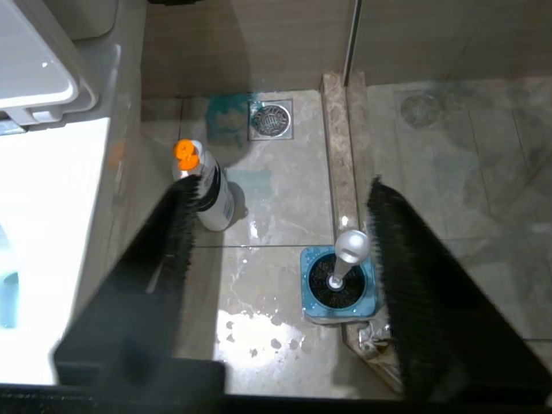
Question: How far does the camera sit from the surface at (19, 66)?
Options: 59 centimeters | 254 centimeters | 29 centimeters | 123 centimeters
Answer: 29 centimeters

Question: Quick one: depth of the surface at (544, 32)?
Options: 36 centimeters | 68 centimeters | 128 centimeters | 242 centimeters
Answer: 68 centimeters

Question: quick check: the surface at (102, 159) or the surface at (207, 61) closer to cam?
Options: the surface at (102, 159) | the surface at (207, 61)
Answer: the surface at (102, 159)

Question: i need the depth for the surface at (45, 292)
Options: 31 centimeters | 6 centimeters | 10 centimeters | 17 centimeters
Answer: 31 centimeters

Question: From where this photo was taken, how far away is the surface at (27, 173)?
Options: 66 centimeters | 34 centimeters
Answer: 34 centimeters

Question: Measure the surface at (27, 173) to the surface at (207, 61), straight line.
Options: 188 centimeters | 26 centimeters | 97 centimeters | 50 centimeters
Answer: 50 centimeters

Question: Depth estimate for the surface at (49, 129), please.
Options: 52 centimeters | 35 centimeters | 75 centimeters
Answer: 35 centimeters

